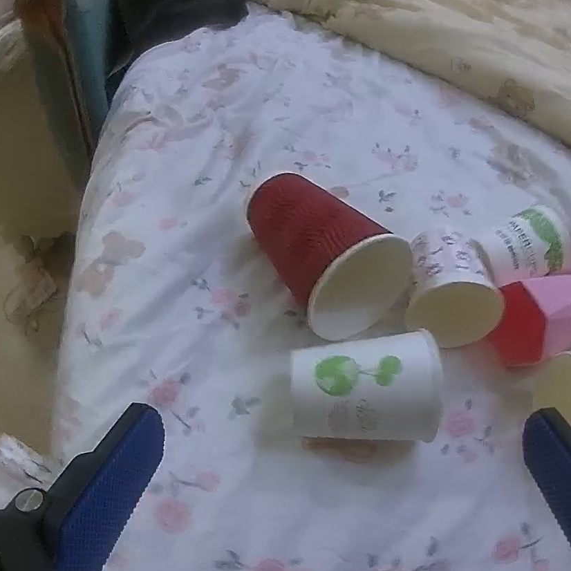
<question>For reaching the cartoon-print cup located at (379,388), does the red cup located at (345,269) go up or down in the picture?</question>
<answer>down</answer>
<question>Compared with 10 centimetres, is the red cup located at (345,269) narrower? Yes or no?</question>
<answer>Yes</answer>
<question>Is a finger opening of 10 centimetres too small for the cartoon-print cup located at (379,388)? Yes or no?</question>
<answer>No</answer>
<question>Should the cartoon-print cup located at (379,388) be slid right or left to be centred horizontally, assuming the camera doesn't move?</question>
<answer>left</answer>
